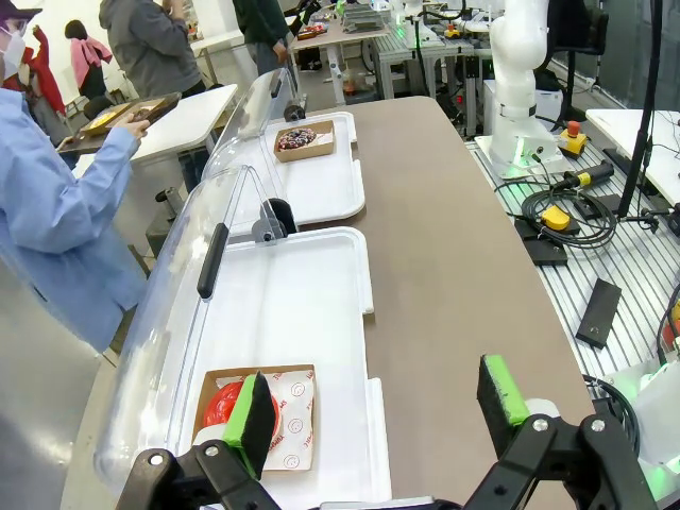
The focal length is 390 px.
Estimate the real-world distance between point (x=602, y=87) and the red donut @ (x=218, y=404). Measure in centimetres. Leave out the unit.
420.8
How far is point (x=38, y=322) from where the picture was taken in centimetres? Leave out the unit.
199.0
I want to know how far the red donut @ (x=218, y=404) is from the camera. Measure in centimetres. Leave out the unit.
41.6
